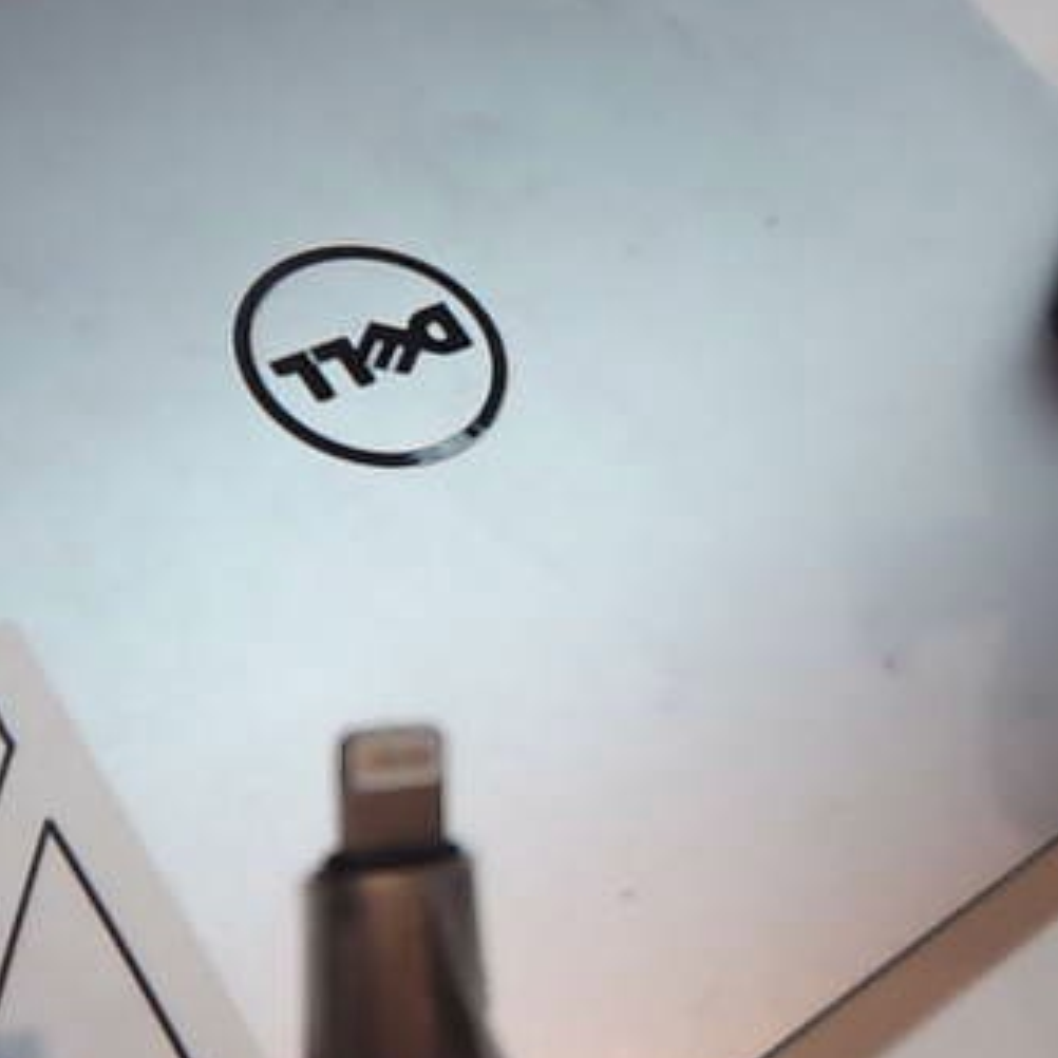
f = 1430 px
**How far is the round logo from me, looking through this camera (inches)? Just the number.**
8.4

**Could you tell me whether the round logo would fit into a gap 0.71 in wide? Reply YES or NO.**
NO.

